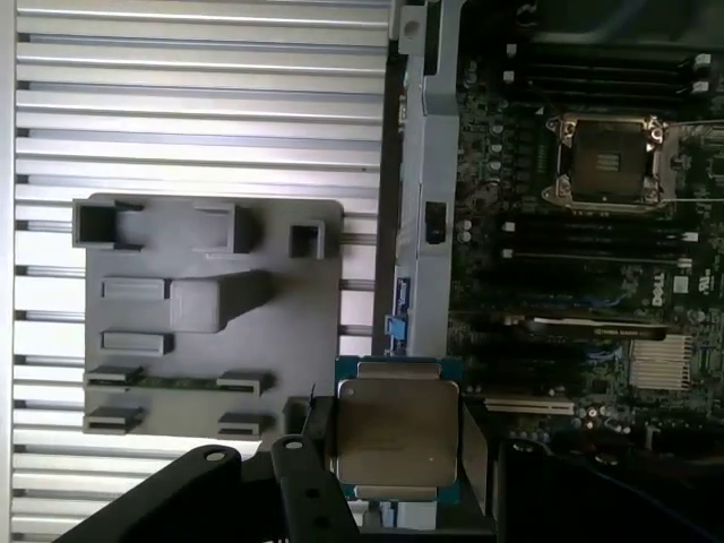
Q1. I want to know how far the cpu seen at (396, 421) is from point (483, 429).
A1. approx. 3.5 centimeters

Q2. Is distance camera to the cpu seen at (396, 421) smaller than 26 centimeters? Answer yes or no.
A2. yes

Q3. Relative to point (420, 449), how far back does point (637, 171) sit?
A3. approx. 19.7 centimeters

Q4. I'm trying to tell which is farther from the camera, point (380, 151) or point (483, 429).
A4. point (380, 151)

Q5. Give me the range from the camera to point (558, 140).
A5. approx. 35.3 centimeters

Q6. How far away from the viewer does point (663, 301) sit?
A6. approx. 36.2 centimeters

